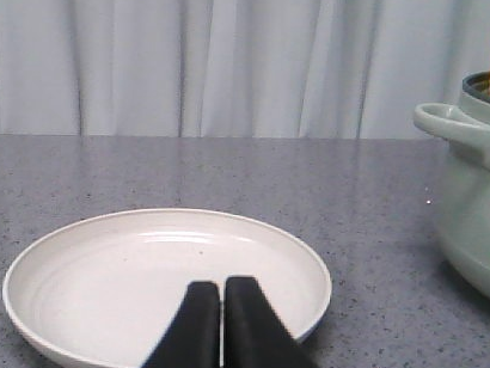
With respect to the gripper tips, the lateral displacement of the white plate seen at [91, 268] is 8.0 cm left.
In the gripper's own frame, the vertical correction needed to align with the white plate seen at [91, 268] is 13.8 cm down.
